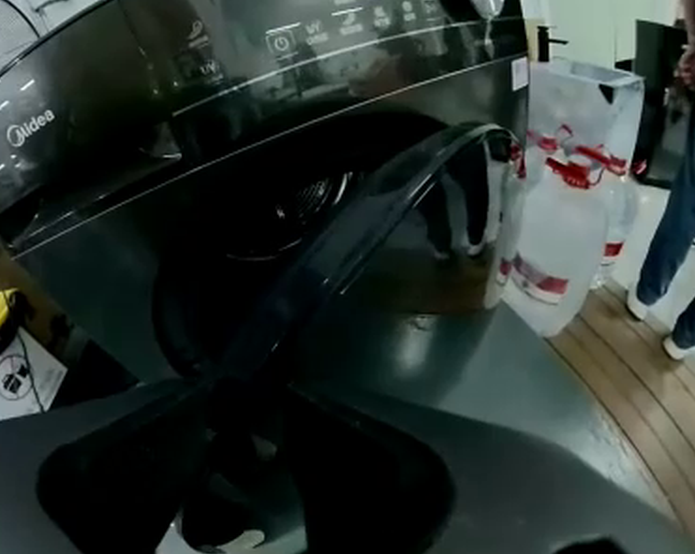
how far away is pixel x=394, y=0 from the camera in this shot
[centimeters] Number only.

16.3

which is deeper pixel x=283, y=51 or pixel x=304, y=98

pixel x=304, y=98

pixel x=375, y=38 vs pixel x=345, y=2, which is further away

pixel x=375, y=38

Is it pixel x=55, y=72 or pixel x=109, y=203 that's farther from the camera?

pixel x=109, y=203

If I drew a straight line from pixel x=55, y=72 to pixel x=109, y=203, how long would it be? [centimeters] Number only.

10.5

